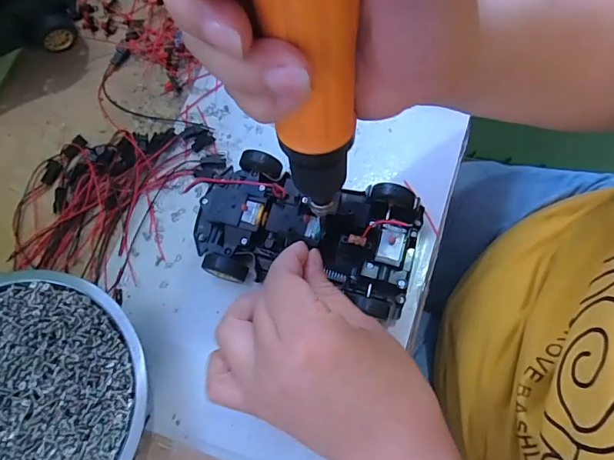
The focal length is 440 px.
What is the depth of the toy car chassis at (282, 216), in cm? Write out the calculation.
Opposite edges: (194, 174), (421, 229)
Actual size ≈ 15.2 cm
Apparent size = √((421 − 194)² + (229 − 174)²) = 234 px
Distance = focal length × actual size ÷ apparent size = 440 × 15.2 ÷ 234 = 28.6 cm
